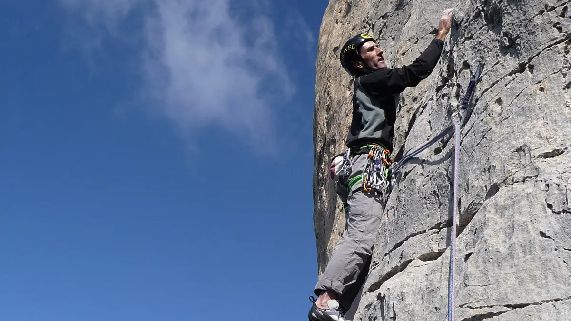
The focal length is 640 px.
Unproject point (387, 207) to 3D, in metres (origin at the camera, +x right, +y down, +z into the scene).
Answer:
(0.75, 0.35, 4.71)

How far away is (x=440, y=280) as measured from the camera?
3.58m

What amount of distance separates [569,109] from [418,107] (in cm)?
182

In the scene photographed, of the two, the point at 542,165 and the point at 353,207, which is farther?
the point at 353,207

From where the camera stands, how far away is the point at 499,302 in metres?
3.04

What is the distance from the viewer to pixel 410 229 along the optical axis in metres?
4.23

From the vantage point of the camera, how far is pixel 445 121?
14.0 ft

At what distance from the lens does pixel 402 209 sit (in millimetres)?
4430

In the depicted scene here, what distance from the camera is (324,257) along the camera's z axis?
7.28 metres

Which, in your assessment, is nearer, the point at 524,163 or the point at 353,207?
the point at 524,163

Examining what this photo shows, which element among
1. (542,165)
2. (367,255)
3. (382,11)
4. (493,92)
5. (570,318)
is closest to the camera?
(570,318)

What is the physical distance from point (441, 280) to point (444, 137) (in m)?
1.06

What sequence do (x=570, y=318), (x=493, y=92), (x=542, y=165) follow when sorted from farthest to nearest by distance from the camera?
1. (x=493, y=92)
2. (x=542, y=165)
3. (x=570, y=318)

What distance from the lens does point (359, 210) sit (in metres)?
4.77

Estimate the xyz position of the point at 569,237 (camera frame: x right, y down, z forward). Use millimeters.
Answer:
(1278, 345, 2865)

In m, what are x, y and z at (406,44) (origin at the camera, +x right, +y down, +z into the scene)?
(1.13, -1.08, 5.92)

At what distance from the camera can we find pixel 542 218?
302cm

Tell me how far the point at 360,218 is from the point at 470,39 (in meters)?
1.50

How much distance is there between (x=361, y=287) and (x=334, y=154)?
9.38 feet

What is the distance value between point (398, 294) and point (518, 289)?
3.38 feet

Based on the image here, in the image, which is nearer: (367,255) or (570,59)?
(570,59)

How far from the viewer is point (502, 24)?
3898mm

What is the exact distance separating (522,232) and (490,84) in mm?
1112
